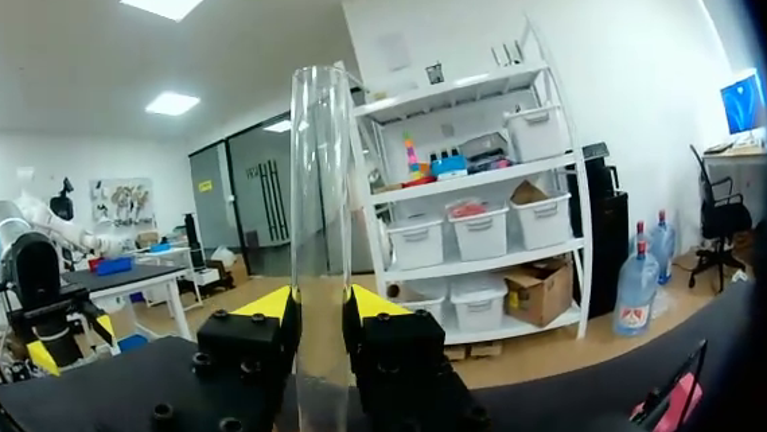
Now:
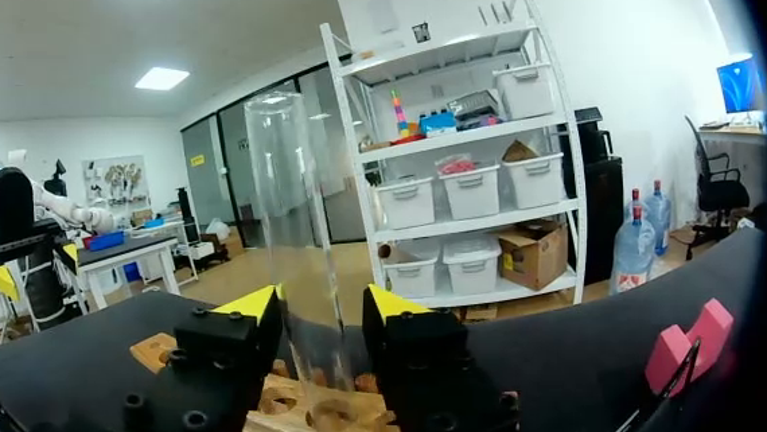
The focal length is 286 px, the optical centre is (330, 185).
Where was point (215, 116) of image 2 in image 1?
[224, 143]
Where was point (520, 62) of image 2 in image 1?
[530, 102]
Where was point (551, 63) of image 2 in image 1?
[561, 104]
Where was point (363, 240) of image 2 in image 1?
[371, 273]
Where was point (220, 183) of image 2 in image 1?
[226, 210]
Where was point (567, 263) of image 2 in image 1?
[571, 299]
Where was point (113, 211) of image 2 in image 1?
[119, 232]
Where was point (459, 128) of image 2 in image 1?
[470, 170]
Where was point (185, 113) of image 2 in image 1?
[193, 139]
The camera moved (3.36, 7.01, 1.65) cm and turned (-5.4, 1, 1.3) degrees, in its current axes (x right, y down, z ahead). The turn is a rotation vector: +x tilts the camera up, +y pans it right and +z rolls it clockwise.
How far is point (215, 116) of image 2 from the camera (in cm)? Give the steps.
In image 1: (224, 143)
Lens distortion: too large to triangulate
Depth by eye: about 418.8 cm
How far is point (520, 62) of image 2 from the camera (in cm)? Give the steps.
In image 1: (530, 102)
Lens distortion: too large to triangulate
Depth by eye: about 138.2 cm
